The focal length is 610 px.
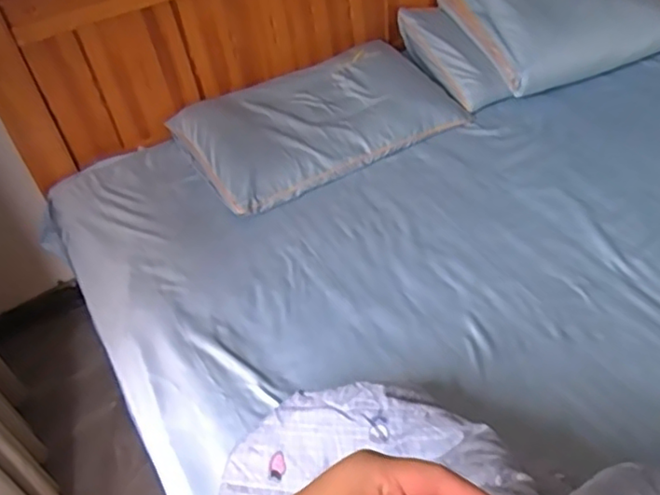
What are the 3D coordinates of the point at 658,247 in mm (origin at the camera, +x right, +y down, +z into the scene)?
(653, 0, 1210)

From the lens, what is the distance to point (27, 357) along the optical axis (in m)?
1.588

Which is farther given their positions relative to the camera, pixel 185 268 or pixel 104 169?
pixel 104 169

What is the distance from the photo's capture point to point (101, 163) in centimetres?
141.3

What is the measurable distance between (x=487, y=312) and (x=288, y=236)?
0.428 meters

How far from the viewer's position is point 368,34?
164.7 centimetres

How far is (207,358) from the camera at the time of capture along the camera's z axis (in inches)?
42.00

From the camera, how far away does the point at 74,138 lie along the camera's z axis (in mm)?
1384

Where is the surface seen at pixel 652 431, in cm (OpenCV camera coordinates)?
(48.1, 27.4, 91.0)

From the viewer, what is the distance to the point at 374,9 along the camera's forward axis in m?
1.627

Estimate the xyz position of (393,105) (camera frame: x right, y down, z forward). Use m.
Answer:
(0.153, -0.339, 1.463)

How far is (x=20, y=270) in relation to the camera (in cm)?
160.9

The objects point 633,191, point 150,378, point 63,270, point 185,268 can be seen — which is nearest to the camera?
point 150,378

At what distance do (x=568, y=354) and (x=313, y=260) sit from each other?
0.502 m

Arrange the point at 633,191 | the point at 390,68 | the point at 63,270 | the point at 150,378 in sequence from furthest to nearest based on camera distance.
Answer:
the point at 63,270 > the point at 390,68 > the point at 633,191 > the point at 150,378

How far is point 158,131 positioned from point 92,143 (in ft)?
0.497

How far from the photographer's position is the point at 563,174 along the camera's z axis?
1.379 m

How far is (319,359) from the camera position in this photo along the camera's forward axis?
3.506ft

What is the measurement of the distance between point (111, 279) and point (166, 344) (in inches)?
7.60

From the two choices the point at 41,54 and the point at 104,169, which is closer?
the point at 41,54

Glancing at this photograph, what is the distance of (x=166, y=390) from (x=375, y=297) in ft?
1.334

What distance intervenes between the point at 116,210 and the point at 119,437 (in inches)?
22.34

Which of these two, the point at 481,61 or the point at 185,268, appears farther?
the point at 481,61
